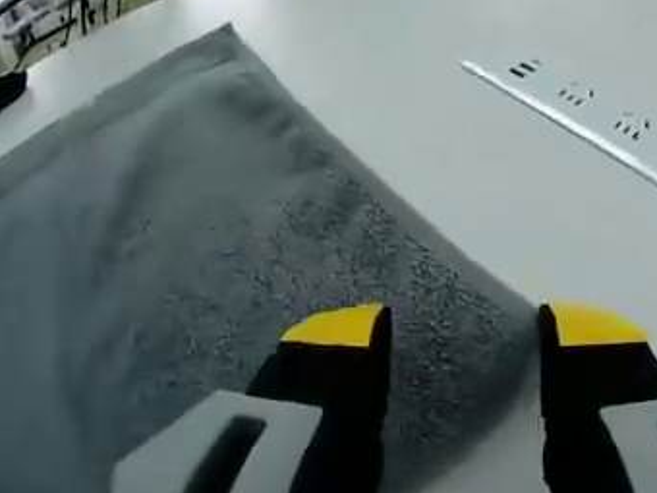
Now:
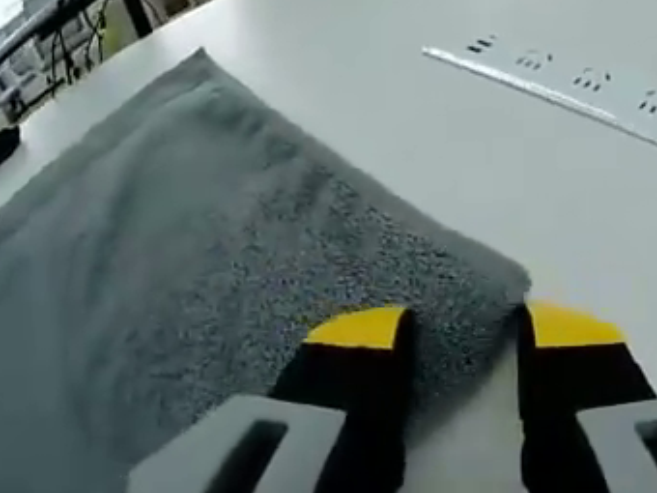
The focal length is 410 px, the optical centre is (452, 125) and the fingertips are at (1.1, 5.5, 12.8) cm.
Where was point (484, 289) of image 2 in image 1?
[514, 335]
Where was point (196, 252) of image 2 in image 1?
[212, 254]
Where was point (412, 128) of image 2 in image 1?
[446, 150]
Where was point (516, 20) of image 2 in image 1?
[549, 39]
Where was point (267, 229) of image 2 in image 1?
[293, 243]
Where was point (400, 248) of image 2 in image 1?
[437, 280]
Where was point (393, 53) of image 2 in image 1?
[424, 59]
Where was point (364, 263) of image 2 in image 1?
[395, 294]
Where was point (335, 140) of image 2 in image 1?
[371, 156]
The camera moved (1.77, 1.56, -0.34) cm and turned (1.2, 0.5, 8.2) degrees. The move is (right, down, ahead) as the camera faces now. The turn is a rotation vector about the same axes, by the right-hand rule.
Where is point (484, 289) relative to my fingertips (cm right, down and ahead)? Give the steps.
Same point in image 1: (514, 335)
Lens distortion: too large to triangulate
Depth ≈ 13.1 cm
Right of the camera ≈ 1.1 cm
Down from the camera ≈ 5.6 cm
Offset = (right, down, depth) − fingertips = (1.1, 5.6, 13.1) − (1.1, 5.5, 12.8) = (0.0, 0.1, 0.3) cm
Would the fingertips close on that exact spot? yes
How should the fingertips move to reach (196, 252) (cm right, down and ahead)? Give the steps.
Same point in image 1: (212, 254)
Lens distortion: large, but it mostly cancels out here
With the camera's turn undone = (212, 254) rotated by (-1.2, -0.5, -8.2) degrees = (227, 298)
Parallax in y = 298 − 252 = 46 px
Pixels from centre = 298 − 125 = 173 px
Depth = (focal length × move down − pixels from centre × move ahead) ÷ parallax = (410 × 1.56 − 173 × (-0.34)) ÷ 46 = (639.6 − (-58.82)) ÷ 46 = 698.42 ÷ 46 = 15.2 cm
Right of the camera ≈ -11.6 cm
Down from the camera ≈ 5.8 cm
Offset = (right, down, depth) − fingertips = (-11.6, 5.8, 15.2) − (1.1, 5.5, 12.8) = (-12.7, 0.3, 2.4) cm
Would the fingertips close on that exact spot? no
